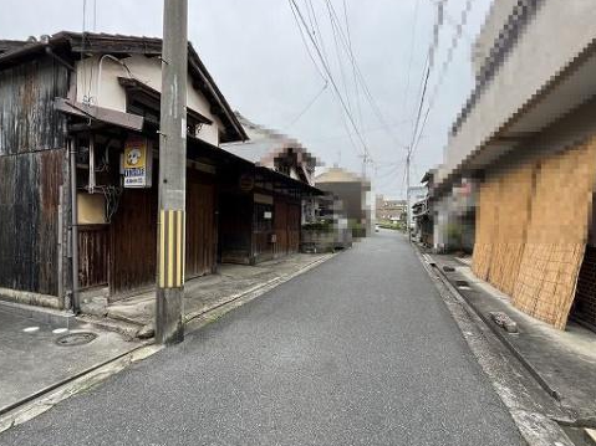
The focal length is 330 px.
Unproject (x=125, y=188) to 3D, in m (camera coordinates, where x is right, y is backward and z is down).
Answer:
(-3.47, -6.42, -0.70)

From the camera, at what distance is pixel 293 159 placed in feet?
66.4

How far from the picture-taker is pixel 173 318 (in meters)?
4.69

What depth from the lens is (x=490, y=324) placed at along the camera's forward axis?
5.95m

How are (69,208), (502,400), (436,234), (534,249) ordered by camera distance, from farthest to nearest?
(436,234), (534,249), (69,208), (502,400)

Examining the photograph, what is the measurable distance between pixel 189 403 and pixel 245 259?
9.59 meters

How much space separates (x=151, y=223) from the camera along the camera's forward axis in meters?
7.24

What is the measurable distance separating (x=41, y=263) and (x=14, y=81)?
369 cm

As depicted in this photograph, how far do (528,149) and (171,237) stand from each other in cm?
808

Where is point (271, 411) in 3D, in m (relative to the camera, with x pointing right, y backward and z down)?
(-0.25, -3.04, 1.75)

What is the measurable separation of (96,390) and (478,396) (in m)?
3.93

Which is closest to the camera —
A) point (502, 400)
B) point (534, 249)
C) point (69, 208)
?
point (502, 400)

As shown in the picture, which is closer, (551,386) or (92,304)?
(551,386)

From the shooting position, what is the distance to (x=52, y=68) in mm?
5871

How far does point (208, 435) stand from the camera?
2.65 meters

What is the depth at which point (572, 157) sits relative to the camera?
19.6 ft

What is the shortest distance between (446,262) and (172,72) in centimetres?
1434

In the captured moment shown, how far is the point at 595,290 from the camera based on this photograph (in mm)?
5632

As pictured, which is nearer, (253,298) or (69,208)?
(69,208)

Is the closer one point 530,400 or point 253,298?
point 530,400

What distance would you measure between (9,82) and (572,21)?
9.22m

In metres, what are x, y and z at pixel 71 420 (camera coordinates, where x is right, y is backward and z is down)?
(-2.01, -2.79, 1.75)

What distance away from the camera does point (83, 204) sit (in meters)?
5.78
